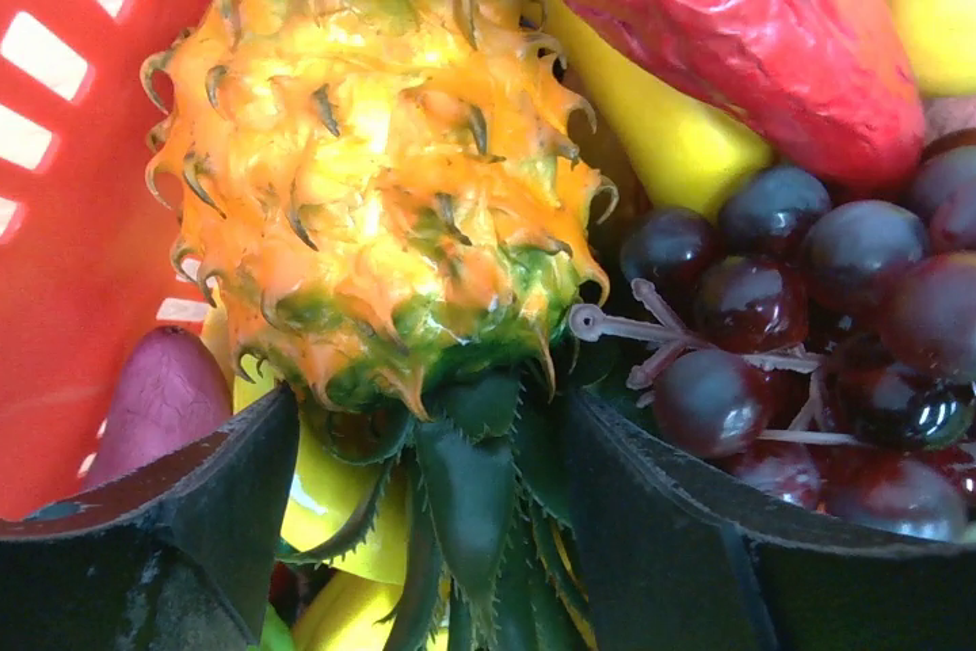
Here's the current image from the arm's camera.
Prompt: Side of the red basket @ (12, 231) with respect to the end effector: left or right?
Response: The lateral correction needed for the red basket @ (12, 231) is to the left.

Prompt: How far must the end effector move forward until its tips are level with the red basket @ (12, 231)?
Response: Looking down the gripper's axis, the fingertips are behind the red basket @ (12, 231) by 0.009 meters.

